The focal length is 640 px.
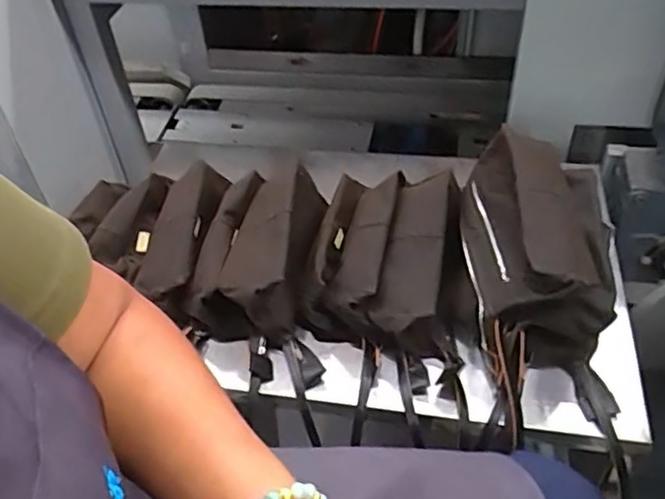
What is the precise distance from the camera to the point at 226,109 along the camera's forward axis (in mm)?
1581

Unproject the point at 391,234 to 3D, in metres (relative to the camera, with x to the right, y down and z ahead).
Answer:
(0.069, -0.018, 0.759)

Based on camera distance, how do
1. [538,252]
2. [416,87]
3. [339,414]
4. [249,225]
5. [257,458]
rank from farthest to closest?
[416,87]
[249,225]
[339,414]
[538,252]
[257,458]

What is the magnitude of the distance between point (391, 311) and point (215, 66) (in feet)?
3.965

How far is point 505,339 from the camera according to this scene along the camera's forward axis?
27.79 inches

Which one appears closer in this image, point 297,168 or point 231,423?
point 231,423

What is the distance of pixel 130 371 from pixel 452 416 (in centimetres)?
43.6

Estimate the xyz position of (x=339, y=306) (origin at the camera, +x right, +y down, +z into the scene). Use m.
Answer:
(0.008, 0.065, 0.729)

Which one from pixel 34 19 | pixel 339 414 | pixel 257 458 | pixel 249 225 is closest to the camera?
pixel 257 458

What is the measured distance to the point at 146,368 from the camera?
350mm

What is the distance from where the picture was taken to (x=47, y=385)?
245 millimetres

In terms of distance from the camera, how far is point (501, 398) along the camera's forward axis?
689mm

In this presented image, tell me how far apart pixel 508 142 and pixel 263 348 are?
375mm

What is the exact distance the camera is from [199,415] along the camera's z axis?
0.323 metres

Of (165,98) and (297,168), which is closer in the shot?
(297,168)

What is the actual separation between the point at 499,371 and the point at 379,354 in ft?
0.430

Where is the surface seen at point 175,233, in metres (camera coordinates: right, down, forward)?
(-0.206, -0.021, 0.828)

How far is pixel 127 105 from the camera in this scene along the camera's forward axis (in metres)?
1.261

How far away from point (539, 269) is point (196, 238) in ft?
1.369

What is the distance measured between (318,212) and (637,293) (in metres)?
0.565

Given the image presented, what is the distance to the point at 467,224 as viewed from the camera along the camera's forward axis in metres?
0.781

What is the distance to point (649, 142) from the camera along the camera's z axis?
1.024 meters

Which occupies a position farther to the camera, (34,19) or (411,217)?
(34,19)
